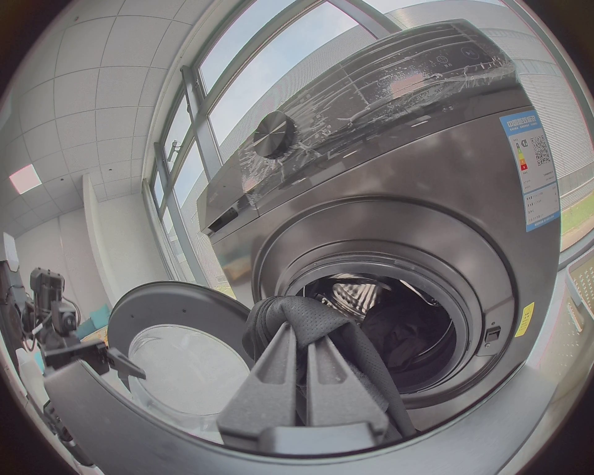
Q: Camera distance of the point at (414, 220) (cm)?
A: 13.8 cm, roughly.
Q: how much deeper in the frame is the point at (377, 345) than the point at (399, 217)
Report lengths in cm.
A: by 15.4 cm
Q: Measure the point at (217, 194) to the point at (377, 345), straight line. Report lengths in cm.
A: Just about 47.1 cm.
